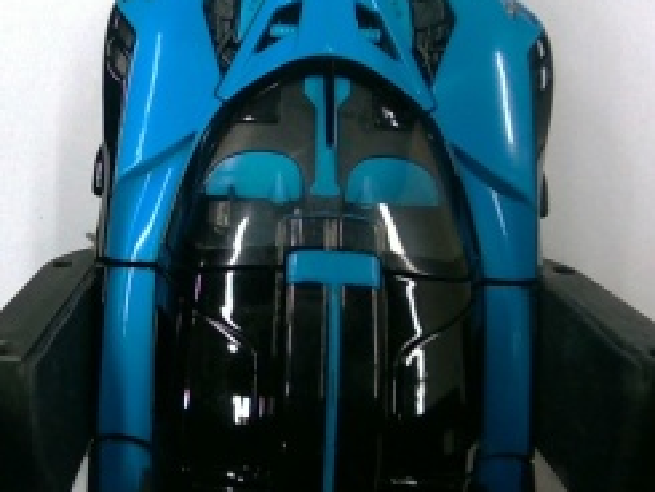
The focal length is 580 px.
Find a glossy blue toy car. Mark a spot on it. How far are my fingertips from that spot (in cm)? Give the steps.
Where the fingertips would meet: pixel (291, 274), depth ≈ 11.2 cm
Glossy blue toy car: pixel (330, 84), depth ≈ 7.7 cm
Forward = object depth - fingertip depth = 7.7 - 11.2 = -3.5 cm
Right of the fingertips ≈ 0.2 cm
Down from the fingertips ≈ -2.7 cm
Distance = √(forward² + right² + down²) = √((-3.5)² + 0.2² + (-2.7)²) = 4.4 cm
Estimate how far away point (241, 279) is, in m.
0.069
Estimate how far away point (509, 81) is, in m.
0.076
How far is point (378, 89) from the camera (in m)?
0.078
